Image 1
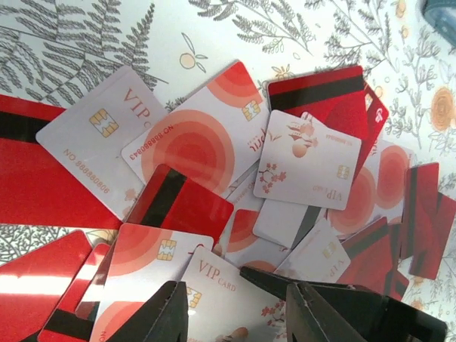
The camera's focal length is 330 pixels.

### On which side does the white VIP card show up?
right

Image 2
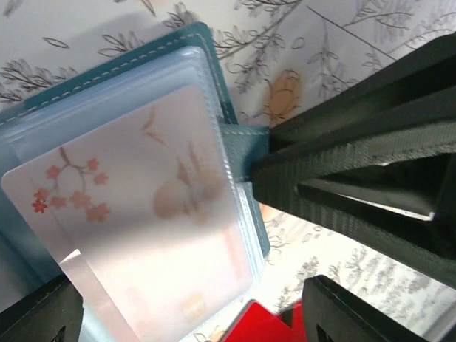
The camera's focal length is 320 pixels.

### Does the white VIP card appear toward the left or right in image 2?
left

